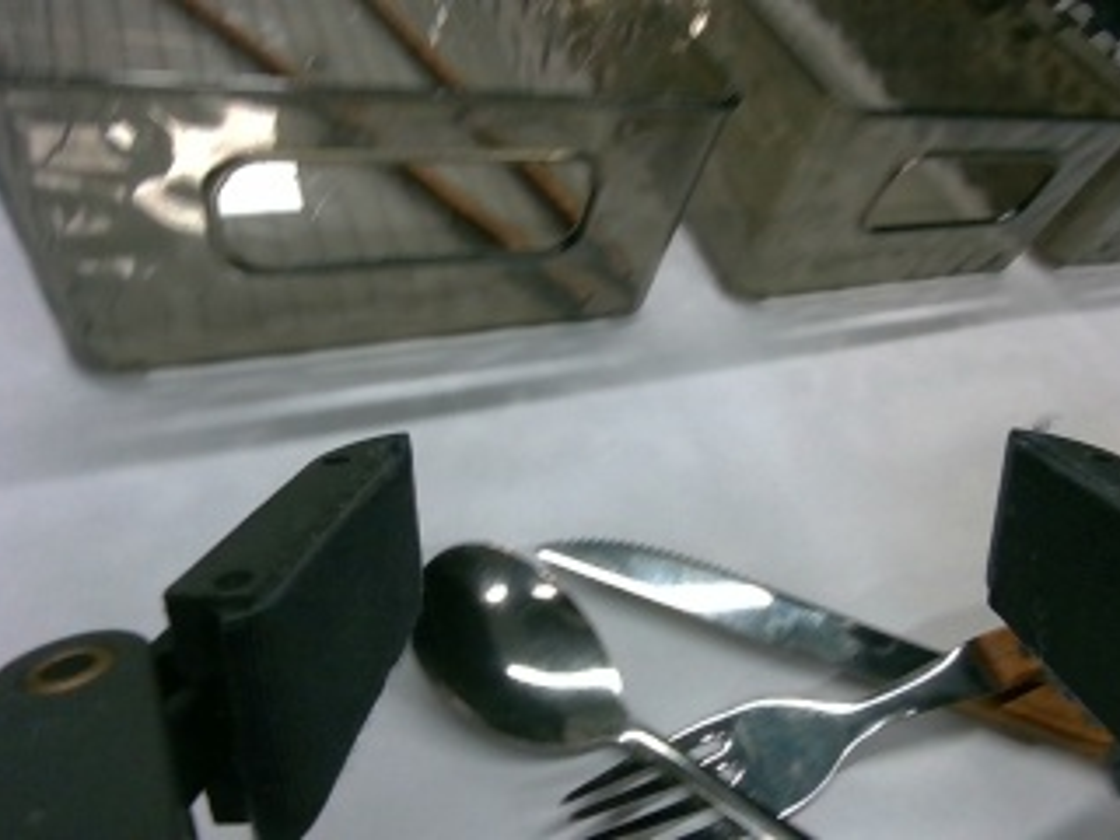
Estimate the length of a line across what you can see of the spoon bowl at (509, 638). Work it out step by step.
Real size ≈ 3.0 cm
Edges: (466, 706), (570, 602)
Size in pixels = √((570 - 466)² + (706 - 602)²) = 147 px
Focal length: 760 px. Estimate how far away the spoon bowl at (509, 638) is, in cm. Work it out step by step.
Depth = focal length · real size / size in pixels = 760 · 3.0 / 147 = 15.5 cm
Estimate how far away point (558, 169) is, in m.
0.261
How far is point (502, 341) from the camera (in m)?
0.218
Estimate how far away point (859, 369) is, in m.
0.260
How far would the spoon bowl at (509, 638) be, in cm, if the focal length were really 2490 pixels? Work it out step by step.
Depth = focal length · real size / size in pixels = 2490 · 3.0 / 147 = 50.8 cm
